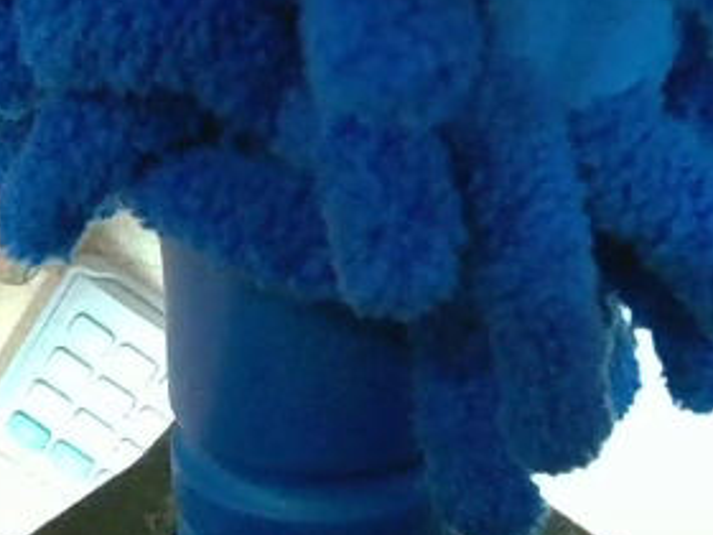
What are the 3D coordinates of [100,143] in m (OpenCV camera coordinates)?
(-0.017, -0.008, 0.065)

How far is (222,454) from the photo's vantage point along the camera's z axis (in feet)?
0.276

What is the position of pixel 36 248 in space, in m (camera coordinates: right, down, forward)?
(-0.022, -0.001, 0.068)

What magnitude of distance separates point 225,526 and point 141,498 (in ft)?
0.052

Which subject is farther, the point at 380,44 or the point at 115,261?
the point at 115,261

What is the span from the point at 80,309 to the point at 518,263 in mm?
197

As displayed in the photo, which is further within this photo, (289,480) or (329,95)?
(289,480)

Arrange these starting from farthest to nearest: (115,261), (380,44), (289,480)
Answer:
1. (115,261)
2. (289,480)
3. (380,44)

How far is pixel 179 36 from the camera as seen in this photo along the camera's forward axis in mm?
60

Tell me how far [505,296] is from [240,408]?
2.9cm

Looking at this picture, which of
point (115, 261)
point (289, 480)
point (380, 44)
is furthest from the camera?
point (115, 261)

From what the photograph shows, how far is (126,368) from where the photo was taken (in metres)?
0.243

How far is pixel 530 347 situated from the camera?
0.062m

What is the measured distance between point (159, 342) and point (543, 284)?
190 millimetres

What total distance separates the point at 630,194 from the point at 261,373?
0.032m

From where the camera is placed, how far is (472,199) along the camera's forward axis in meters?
0.060

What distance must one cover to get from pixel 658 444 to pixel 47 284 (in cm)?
16.1

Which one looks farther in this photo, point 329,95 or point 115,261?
point 115,261

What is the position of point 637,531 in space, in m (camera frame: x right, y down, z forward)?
(0.072, 0.068, 0.259)

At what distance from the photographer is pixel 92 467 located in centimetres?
25.0

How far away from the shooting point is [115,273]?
247 millimetres

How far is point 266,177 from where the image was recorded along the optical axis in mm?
66

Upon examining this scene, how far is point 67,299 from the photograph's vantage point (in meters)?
0.242
